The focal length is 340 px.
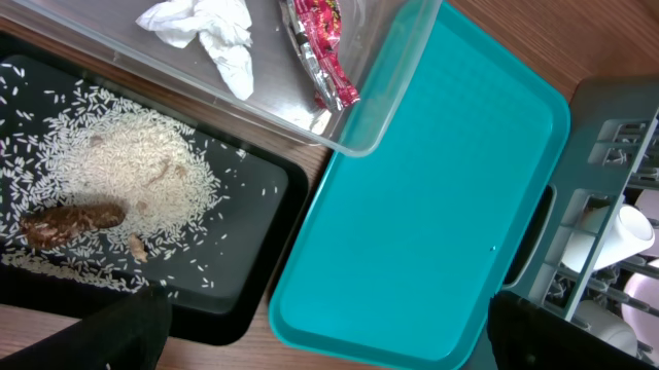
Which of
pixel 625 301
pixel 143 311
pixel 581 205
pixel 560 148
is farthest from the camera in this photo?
pixel 625 301

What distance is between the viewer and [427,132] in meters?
0.39

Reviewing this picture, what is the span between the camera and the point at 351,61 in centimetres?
34.4

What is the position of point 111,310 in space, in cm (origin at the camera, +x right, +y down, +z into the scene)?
(-4.9, 2.8, 7.3)

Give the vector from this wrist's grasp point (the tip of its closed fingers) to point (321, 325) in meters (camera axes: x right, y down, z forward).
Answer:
(-0.010, 0.126, 0.287)

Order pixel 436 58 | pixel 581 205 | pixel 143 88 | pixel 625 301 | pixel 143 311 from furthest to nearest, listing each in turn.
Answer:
pixel 625 301 → pixel 581 205 → pixel 436 58 → pixel 143 88 → pixel 143 311

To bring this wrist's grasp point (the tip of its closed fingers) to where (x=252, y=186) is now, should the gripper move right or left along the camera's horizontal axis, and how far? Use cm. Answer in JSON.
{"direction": "left", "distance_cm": 7.7}

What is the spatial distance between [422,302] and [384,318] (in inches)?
2.21

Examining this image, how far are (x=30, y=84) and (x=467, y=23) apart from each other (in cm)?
41.9

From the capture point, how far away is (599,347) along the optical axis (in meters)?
0.06

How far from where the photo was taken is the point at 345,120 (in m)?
0.34

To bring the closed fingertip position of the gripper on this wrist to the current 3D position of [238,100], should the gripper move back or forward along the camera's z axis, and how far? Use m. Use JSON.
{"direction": "forward", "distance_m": 0.201}

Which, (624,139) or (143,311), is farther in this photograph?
(624,139)

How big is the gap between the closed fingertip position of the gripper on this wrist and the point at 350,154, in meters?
0.17

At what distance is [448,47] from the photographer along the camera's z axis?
38.6 centimetres

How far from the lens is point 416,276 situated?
420 millimetres

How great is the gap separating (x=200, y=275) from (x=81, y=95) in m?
0.19

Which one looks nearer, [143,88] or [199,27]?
[199,27]

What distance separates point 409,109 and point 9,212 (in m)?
0.38

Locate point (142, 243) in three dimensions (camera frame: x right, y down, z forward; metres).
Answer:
(-0.172, 0.052, 0.303)

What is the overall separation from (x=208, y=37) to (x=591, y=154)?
471 millimetres

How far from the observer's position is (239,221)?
0.33m

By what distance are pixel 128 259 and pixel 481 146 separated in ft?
1.35

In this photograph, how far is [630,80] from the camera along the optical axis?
42.6 cm

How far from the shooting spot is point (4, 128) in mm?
256

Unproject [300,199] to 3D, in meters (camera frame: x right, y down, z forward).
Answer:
(-0.032, 0.014, 0.342)

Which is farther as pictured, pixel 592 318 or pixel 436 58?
pixel 592 318
